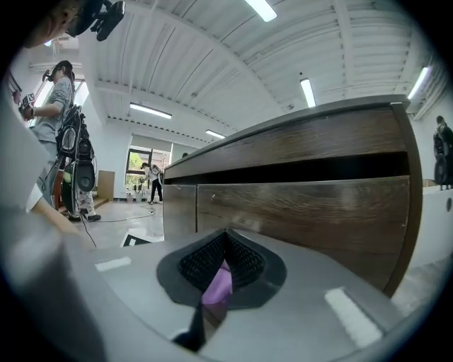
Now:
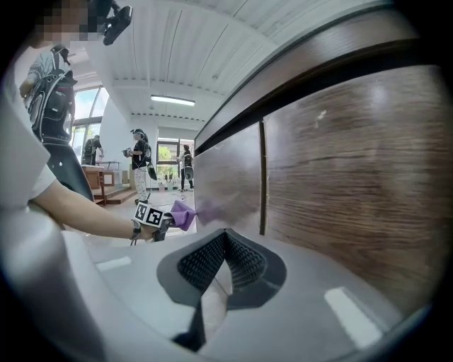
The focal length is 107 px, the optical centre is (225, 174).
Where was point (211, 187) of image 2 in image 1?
[174, 212]
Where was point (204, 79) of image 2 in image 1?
[183, 95]
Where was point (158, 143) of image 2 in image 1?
[130, 150]
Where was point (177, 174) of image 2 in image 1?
[146, 185]
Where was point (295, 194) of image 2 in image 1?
[205, 225]
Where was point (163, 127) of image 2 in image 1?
[137, 135]
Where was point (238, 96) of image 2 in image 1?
[189, 163]
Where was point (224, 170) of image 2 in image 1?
[180, 204]
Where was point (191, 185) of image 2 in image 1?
[160, 198]
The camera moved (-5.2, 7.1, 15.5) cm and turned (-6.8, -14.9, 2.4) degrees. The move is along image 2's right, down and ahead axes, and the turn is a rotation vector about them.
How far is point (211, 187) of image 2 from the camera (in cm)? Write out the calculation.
In image 1: (174, 212)
Lens distortion: too large to triangulate
Estimated depth ≈ 28.9 cm
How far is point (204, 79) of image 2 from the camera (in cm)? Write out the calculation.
In image 1: (183, 95)
Lens distortion: too large to triangulate
Estimated depth ≈ 205.3 cm
